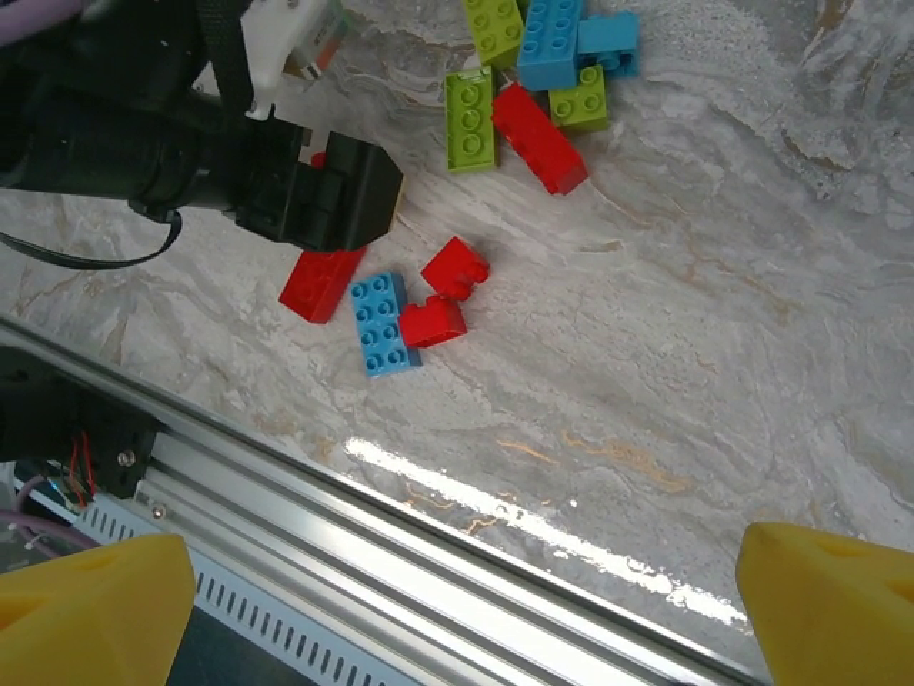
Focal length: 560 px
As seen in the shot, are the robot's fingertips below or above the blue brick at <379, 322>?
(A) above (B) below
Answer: (B) below
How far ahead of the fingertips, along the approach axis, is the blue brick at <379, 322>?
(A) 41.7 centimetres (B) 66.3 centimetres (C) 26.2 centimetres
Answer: (C) 26.2 centimetres
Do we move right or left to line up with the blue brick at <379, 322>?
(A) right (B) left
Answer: (B) left
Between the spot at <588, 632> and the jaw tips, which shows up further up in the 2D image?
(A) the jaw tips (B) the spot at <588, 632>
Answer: (A) the jaw tips
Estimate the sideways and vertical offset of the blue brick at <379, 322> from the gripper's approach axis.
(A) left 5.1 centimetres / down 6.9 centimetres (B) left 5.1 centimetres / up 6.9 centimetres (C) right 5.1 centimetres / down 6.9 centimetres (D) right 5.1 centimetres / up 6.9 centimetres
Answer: (A) left 5.1 centimetres / down 6.9 centimetres
